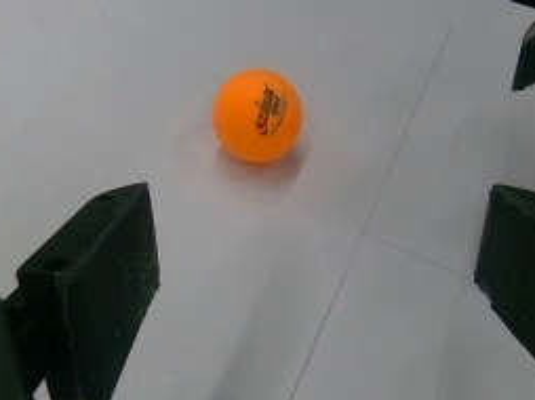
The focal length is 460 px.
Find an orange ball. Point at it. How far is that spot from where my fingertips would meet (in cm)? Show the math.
Where the fingertips would meet: pixel (308, 232), depth ≈ 10.8 cm
Orange ball: pixel (260, 114), depth ≈ 18.5 cm
Ahead = object depth - fingertip depth = 18.5 - 10.8 = 7.7 cm
Right of the fingertips ≈ -1.6 cm
Down from the fingertips ≈ -5.1 cm
Total distance = √(ahead² + right² + down²) = √(7.7² + (-1.6)² + (-5.1)²) = 9.4 cm
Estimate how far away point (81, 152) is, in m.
0.206
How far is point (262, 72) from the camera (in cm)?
19.1
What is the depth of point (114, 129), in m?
0.217
